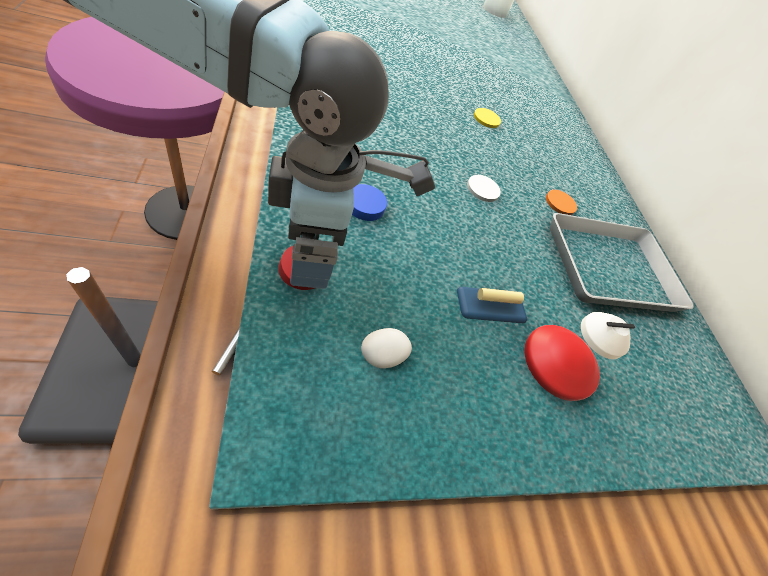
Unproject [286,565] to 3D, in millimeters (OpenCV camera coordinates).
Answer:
(-82, 233, 318)

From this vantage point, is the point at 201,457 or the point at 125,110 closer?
the point at 201,457

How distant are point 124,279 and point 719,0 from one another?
1560mm

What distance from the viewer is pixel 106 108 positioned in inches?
32.55

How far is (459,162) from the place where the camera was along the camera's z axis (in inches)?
27.18

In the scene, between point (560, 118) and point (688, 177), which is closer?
point (688, 177)

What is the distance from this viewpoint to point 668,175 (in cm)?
71.6

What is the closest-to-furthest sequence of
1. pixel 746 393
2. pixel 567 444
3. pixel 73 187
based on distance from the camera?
pixel 567 444
pixel 746 393
pixel 73 187

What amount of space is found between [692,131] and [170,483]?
0.934m

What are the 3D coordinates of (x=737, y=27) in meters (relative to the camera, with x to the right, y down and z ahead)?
(0.584, -0.430, 0.626)

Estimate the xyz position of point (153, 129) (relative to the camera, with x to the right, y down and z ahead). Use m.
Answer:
(-0.530, -0.365, 0.872)

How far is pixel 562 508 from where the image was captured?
40.6 centimetres

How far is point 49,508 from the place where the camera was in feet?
2.782

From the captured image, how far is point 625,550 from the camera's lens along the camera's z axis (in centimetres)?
39.9

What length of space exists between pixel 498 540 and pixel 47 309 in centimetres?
129.0

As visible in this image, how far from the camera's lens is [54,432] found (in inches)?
34.60

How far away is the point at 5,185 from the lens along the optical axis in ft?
4.097

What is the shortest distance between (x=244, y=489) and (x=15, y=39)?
2.328 meters

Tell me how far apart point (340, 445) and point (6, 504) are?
96.8cm

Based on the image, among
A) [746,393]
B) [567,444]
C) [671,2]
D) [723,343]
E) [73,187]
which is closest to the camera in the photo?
[567,444]

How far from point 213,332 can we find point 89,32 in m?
1.007

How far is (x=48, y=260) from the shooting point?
1.151 m

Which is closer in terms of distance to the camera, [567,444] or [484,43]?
[567,444]
